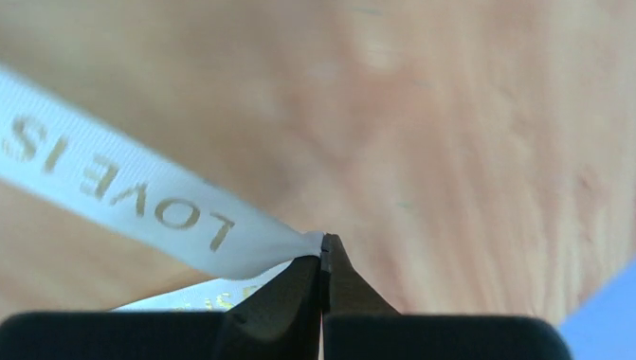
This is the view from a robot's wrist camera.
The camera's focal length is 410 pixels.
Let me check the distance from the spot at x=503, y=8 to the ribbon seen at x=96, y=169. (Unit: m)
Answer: approx 0.190 m
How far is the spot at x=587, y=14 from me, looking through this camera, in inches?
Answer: Maybe 8.7 in.
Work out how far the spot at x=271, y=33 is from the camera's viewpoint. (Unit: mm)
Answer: 153 mm, roughly.
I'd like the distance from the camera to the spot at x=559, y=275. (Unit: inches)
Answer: 13.6 in.
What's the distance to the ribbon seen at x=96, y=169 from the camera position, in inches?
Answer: 5.3 in or so.
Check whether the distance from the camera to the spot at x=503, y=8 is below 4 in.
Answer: No
